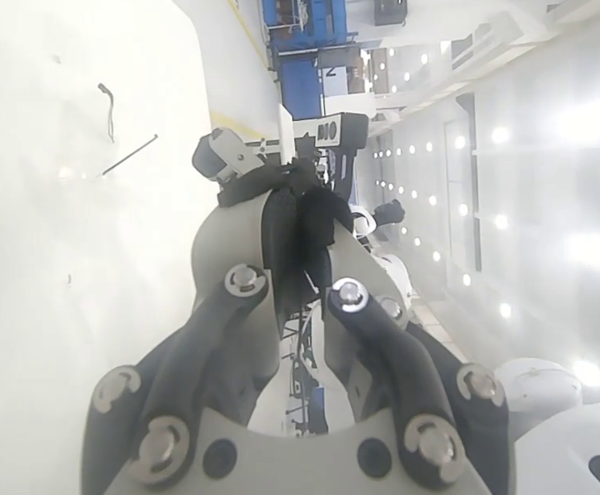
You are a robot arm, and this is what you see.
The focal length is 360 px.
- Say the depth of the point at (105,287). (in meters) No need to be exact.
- About 0.39m.
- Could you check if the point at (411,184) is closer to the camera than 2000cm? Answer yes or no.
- Yes.
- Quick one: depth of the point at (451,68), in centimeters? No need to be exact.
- About 722cm.
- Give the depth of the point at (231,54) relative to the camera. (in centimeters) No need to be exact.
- About 366cm.
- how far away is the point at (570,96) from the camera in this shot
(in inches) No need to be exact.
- About 225in.
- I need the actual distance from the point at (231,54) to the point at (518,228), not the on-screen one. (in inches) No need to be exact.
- About 247in.
